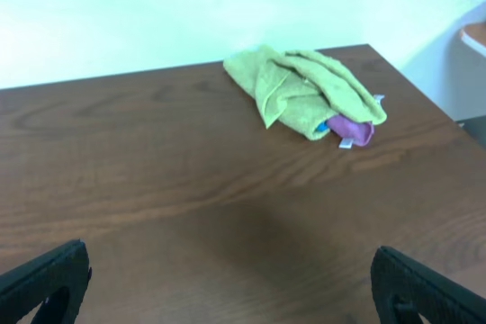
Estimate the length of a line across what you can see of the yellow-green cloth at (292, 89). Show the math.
Actual span ≈ 31.6 cm
Edges: (227, 71), (385, 116)
Apparent span = √((385 - 227)² + (116 - 71)²) = 164 px
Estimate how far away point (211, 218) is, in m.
0.406
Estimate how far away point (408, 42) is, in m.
0.811
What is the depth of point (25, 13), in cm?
49.9
